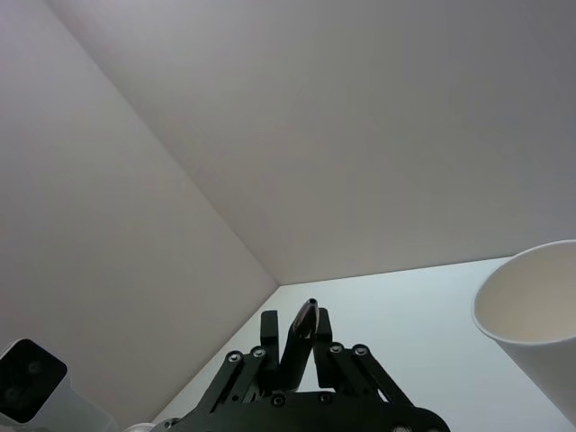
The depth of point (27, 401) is 0.233 meters.
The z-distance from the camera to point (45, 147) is 0.717 meters.
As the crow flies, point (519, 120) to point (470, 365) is 0.244 meters.
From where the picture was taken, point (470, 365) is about 0.343 meters away.
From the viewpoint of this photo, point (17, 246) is 0.656 meters away.
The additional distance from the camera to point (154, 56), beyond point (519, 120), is 0.331 meters.
